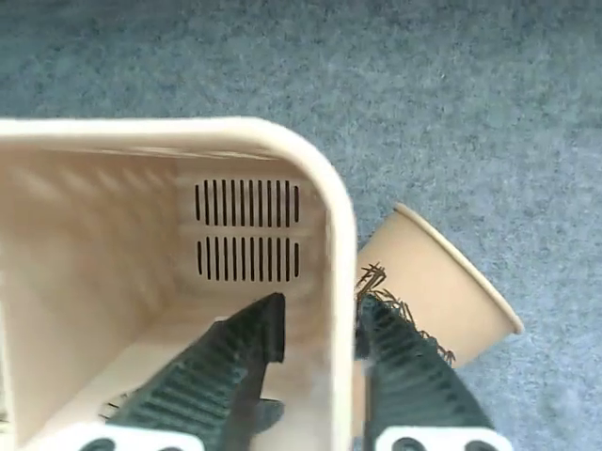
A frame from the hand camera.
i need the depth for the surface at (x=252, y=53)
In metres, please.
0.248 metres
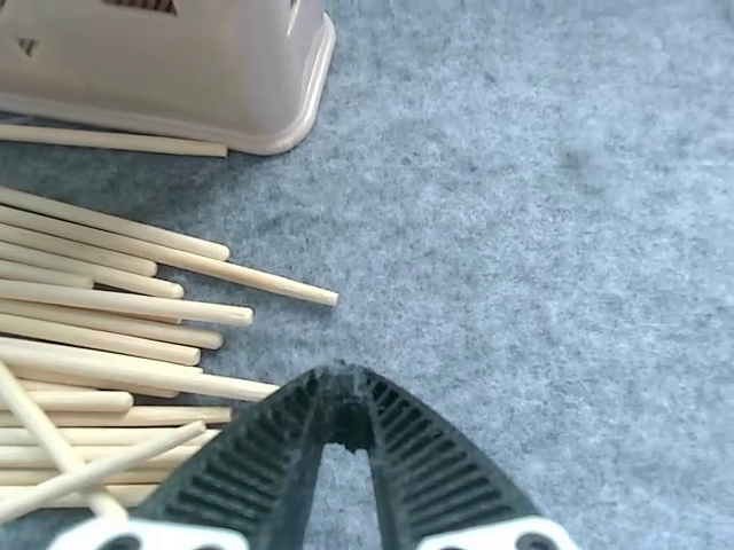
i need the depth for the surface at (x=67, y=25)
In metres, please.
0.147 metres
